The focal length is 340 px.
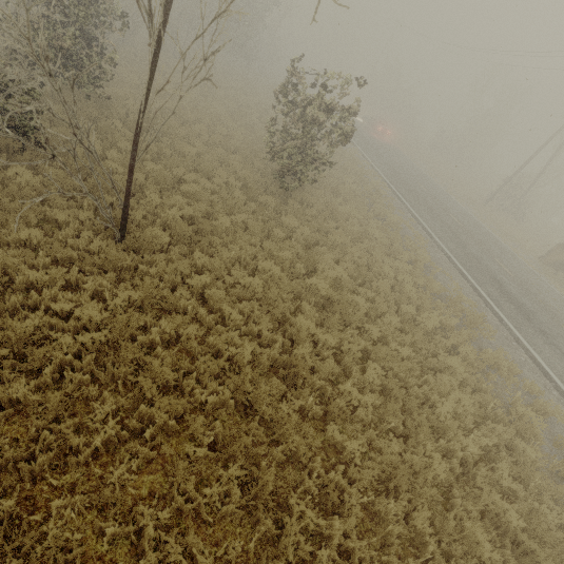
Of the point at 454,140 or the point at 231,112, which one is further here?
the point at 454,140

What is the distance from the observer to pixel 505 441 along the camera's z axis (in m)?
7.98

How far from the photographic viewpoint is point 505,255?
65.4 ft

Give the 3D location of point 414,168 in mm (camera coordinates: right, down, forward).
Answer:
(11686, -10036, 30824)

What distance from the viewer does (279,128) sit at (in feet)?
74.8

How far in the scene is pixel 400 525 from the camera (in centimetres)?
526

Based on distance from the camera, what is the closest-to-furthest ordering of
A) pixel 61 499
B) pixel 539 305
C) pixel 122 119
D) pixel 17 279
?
pixel 61 499, pixel 17 279, pixel 122 119, pixel 539 305

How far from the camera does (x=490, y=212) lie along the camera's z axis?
2697cm

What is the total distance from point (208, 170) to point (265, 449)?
10404 millimetres

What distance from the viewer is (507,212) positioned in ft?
103

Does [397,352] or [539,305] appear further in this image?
[539,305]

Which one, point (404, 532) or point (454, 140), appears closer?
point (404, 532)

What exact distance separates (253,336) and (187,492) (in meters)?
3.58

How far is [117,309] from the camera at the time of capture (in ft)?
21.4

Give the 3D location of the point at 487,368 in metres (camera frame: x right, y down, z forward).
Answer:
(6.16, 2.61, 10.39)

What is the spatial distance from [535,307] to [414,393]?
10619 millimetres

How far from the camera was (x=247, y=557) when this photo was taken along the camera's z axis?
452cm

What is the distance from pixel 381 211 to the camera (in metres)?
17.2

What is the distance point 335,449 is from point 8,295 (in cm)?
663

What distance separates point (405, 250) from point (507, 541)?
11040 mm

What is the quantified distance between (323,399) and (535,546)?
4209 mm

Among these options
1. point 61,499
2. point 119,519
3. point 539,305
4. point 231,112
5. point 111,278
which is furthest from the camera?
point 231,112
